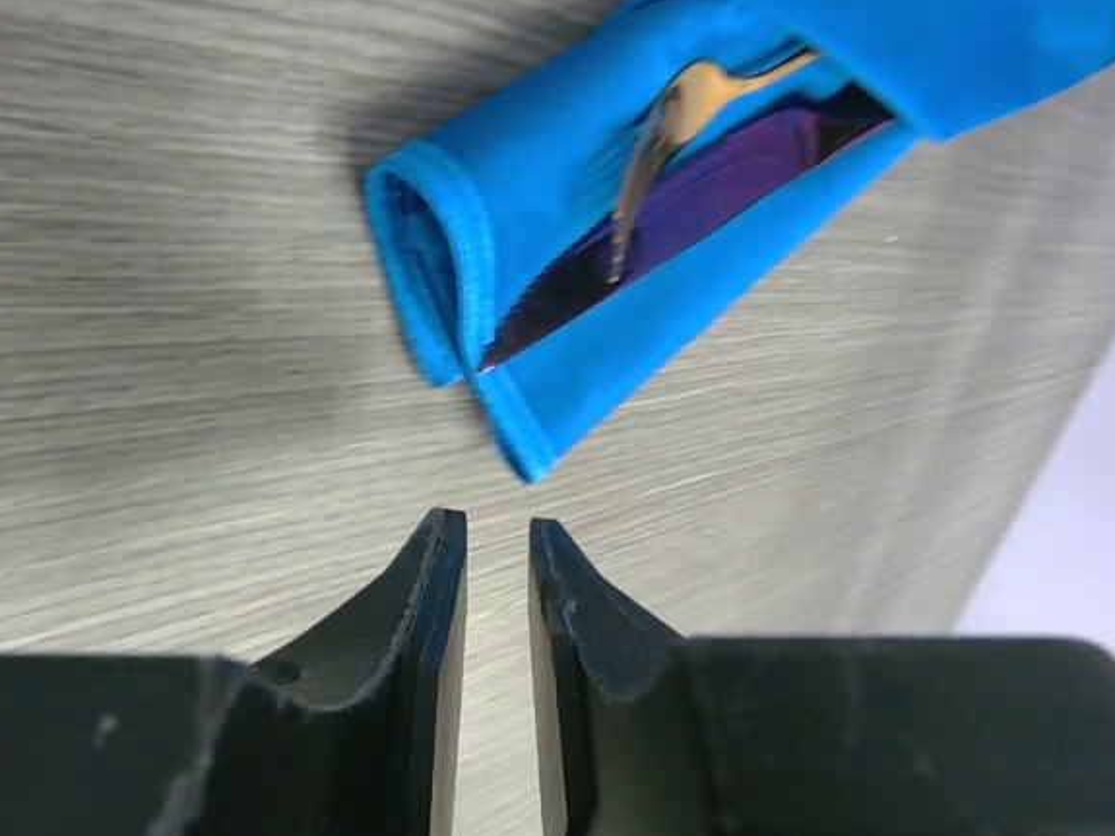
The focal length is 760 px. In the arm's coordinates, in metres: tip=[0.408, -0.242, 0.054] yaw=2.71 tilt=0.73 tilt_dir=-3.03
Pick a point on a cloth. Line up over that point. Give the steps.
Cloth: at (960, 45)
Going straight down, the gripper lands at: (393, 444)
Error right in the picture ≈ 0.165 m
Error up in the picture ≈ 0.081 m
Picture right, in the arm's axes = (cos(yaw), sin(yaw)) = (cos(2.71), sin(2.71)) = (-0.908, 0.418)
Picture up, in the arm's axes = (-sin(yaw), cos(yaw)) = (-0.418, -0.908)
Move = error right · picture right + error up · picture up = 0.165 · (-0.908, 0.418) + 0.081 · (-0.418, -0.908) = (-0.184, -0.005) m
New position = tip + move = (0.408, -0.242) + (-0.184, -0.005) = (0.224, -0.247) m
Length of the move = √((-0.184)² + (-0.005)²) = 0.184 m
Lined up to begin with (within 0.02 m)? 0.184 ≥ 0.02, so no
